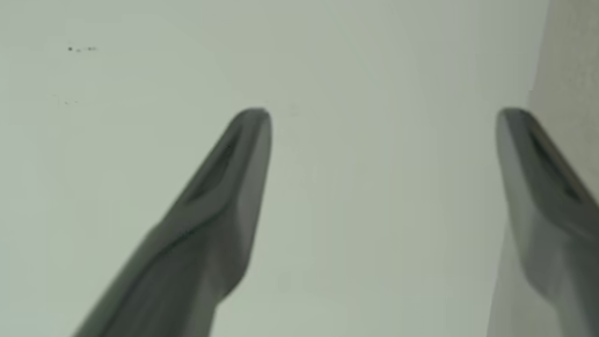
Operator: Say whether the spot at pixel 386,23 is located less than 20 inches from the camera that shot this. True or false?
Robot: false
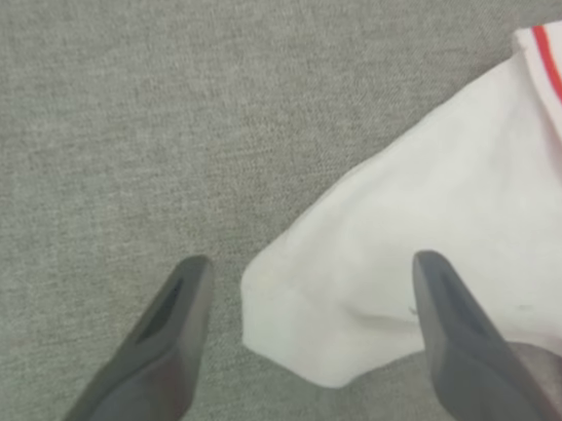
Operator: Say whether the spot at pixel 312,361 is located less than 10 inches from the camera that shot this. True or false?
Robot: true
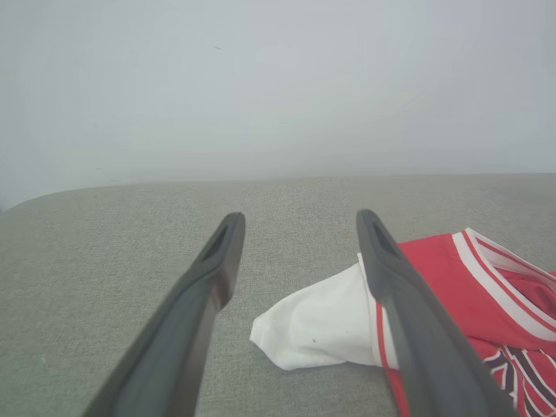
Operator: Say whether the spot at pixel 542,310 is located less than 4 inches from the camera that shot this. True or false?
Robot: false
